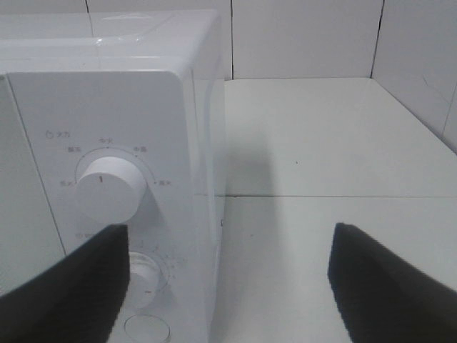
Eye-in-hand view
Is the round button @ (111, 185) positioned less than 6 centimeters from the arm's fingertips? Return a boolean.
Answer:
false
